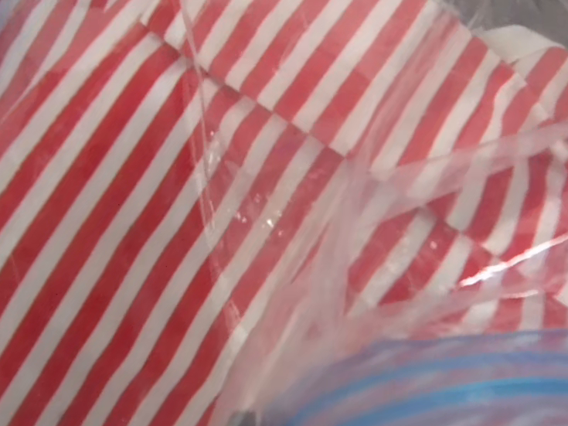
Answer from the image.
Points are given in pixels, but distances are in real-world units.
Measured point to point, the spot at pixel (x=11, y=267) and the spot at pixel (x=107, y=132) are 0.043 meters apart.
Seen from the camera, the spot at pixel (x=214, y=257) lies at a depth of 0.147 meters.
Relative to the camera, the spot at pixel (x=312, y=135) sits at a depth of 0.147 meters.
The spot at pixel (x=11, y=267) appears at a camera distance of 0.141 meters.
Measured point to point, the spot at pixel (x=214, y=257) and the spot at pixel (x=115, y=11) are 0.073 meters apart.
